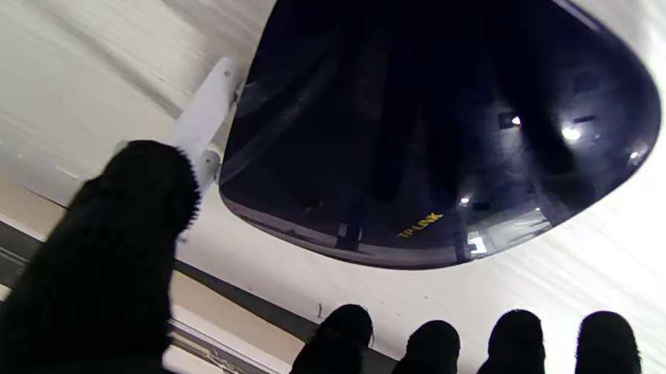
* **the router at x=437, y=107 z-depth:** 13 cm
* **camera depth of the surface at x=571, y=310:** 26 cm
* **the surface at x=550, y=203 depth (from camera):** 15 cm
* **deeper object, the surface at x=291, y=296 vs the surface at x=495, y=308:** the surface at x=291, y=296
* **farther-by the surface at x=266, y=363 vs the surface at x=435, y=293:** 19 cm
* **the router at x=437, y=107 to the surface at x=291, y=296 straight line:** 34 cm
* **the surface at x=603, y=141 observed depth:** 12 cm
